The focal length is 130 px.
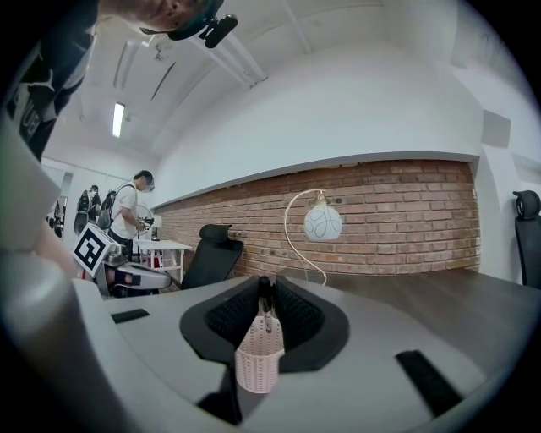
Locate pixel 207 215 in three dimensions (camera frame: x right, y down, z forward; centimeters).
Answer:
(-73.8, 1.1, 141.5)

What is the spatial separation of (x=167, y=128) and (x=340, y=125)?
3576 millimetres

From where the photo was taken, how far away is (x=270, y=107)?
1.00 m

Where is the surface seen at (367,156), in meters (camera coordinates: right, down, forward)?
(0.559, -0.331, 0.595)

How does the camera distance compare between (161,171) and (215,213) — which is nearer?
(215,213)

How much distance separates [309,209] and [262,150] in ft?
1.93

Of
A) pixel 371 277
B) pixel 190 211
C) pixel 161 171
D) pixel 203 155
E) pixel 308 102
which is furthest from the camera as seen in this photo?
pixel 161 171

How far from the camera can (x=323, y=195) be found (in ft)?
1.48

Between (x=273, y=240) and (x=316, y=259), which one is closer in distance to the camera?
(x=316, y=259)

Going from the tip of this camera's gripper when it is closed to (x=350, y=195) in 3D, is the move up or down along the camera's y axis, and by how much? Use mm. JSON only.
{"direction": "up", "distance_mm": 168}

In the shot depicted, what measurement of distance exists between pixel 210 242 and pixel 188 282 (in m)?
0.40

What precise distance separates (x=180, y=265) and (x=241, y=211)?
1.04 metres

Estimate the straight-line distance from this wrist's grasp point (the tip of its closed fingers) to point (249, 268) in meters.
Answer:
0.99

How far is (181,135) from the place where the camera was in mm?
2341

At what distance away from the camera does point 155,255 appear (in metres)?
1.08

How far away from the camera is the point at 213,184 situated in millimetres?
1231

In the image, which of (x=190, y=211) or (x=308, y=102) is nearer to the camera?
(x=308, y=102)

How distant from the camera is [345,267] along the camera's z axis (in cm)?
66.5

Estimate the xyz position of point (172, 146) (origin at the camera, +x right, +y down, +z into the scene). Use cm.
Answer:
(-257.9, -177.6, 263.3)

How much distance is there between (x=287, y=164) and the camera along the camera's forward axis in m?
0.82

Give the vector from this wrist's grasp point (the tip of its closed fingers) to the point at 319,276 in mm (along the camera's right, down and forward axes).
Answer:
(273, 289, 524)

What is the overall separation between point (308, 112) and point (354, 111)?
338 millimetres

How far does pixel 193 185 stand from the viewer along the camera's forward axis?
4.859ft

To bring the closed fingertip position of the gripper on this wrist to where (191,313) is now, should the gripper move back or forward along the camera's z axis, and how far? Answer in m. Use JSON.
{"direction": "back", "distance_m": 0.056}

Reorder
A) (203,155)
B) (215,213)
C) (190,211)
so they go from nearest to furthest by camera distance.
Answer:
(215,213)
(203,155)
(190,211)

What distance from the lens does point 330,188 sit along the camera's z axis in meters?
0.79

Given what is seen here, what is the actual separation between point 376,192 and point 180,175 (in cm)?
247.2
